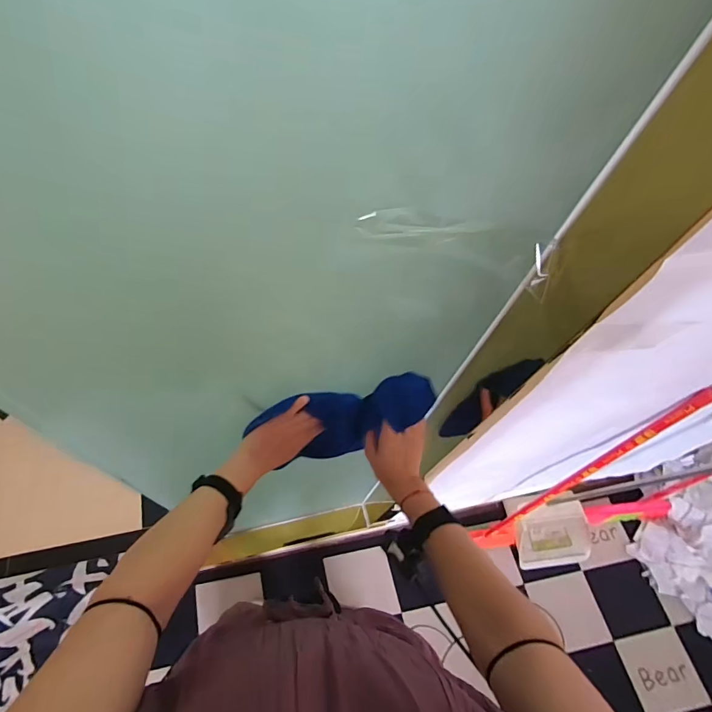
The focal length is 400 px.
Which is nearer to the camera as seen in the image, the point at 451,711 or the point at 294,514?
the point at 451,711

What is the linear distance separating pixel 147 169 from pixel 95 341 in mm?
185

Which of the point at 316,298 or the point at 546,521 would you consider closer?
the point at 316,298

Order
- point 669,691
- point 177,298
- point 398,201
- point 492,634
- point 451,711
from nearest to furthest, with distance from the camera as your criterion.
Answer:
point 451,711 < point 492,634 < point 177,298 < point 398,201 < point 669,691

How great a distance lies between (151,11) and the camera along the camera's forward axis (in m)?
0.387

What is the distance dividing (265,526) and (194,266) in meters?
1.089

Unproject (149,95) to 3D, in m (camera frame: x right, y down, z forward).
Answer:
(-0.206, -0.253, 0.404)

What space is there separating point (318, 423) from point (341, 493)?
2.932 feet

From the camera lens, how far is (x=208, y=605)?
120.1 centimetres

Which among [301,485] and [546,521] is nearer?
[301,485]

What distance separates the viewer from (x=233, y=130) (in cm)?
46.0

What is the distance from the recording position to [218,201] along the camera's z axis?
1.548 feet

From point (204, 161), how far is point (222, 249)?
0.302 ft

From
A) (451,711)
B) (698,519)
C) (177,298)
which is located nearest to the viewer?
(451,711)

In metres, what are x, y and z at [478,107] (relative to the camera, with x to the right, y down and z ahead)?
(0.119, -0.250, 0.461)

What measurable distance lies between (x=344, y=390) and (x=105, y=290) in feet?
0.991

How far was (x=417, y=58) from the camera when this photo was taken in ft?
1.543

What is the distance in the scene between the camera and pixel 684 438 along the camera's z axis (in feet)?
3.513

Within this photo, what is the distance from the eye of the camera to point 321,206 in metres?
0.513

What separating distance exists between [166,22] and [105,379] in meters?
0.346

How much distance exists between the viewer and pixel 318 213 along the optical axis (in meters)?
0.515

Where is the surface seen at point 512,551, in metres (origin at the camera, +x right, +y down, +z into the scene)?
(0.545, 0.700, 1.432)

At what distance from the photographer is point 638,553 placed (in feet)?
4.911
